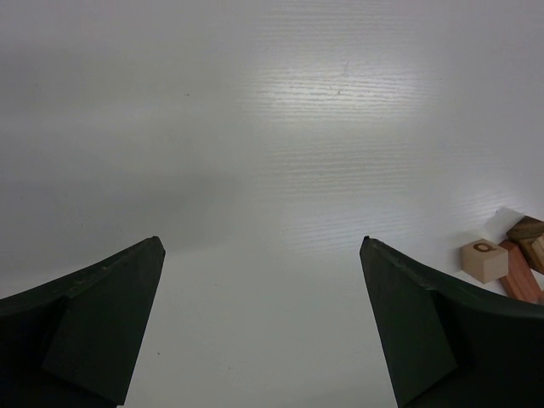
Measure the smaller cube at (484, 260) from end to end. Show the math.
Actual span ≈ 4.5 cm
Edge pixels: (484, 240), (484, 283)
Span in the image = 283 - 240 = 43 px
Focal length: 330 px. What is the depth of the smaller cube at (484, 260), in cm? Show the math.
Depth = focal length × actual span / span in the image = 330 × 4.5 / 43 = 34.5 cm
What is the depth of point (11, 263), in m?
0.250
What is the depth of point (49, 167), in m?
0.235
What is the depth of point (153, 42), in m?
0.226
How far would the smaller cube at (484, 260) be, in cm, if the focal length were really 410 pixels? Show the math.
Depth = focal length × actual span / span in the image = 410 × 4.5 / 43 = 42.9 cm
